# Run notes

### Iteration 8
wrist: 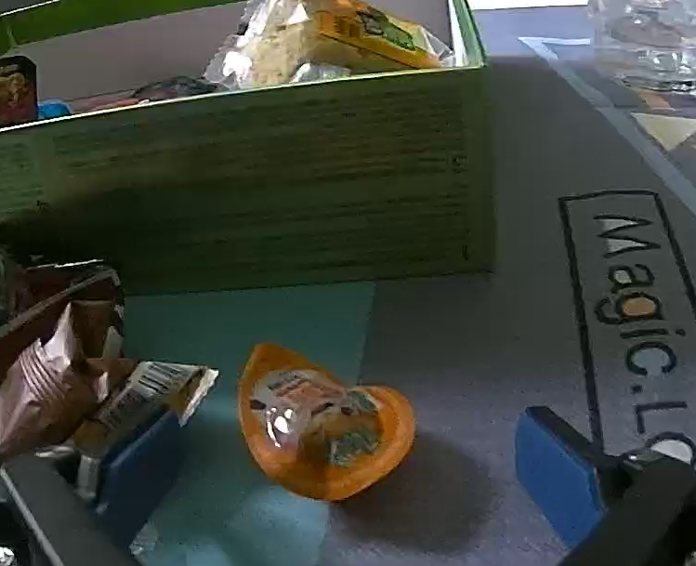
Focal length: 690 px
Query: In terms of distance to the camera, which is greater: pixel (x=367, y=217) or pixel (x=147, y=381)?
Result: pixel (x=367, y=217)
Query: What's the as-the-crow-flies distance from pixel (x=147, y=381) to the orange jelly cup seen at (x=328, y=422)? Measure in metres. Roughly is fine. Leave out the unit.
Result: 0.05
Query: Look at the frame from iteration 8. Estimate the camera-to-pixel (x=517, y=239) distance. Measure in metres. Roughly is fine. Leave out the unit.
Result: 0.22

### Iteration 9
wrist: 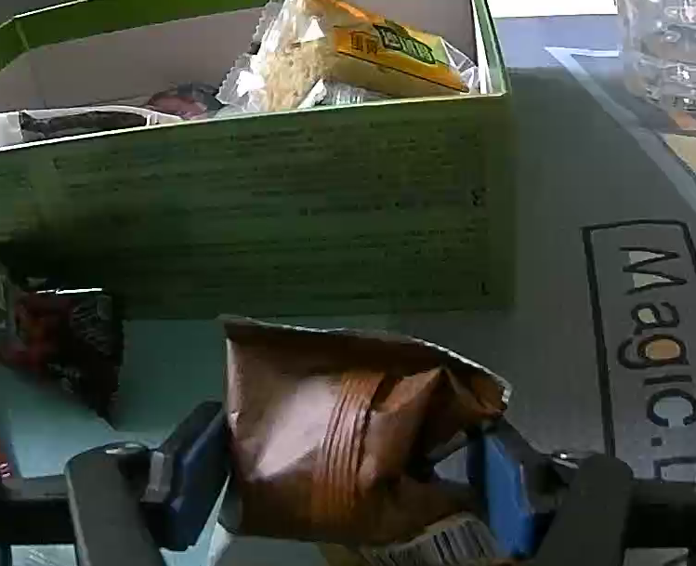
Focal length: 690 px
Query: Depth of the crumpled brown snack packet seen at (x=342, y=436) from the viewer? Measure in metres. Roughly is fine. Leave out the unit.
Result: 0.11
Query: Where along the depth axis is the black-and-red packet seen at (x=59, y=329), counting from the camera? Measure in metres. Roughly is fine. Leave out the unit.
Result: 0.19
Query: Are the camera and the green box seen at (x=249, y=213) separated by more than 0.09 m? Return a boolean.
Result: True
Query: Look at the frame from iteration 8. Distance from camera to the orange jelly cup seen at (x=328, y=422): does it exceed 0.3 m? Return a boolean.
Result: False
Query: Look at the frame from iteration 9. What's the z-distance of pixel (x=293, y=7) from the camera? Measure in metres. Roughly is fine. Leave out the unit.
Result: 0.21
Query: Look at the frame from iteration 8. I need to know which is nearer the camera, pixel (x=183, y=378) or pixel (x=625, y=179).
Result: pixel (x=183, y=378)
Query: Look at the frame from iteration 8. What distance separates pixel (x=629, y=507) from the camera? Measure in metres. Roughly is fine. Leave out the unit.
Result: 0.08
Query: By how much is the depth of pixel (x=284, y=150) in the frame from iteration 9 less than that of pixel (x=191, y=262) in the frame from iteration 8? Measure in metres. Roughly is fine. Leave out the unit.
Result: 0.04
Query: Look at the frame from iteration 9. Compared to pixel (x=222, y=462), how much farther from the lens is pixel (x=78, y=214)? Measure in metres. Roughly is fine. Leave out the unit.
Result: 0.08
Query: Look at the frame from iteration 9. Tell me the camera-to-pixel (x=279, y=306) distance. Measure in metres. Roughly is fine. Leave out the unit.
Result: 0.21
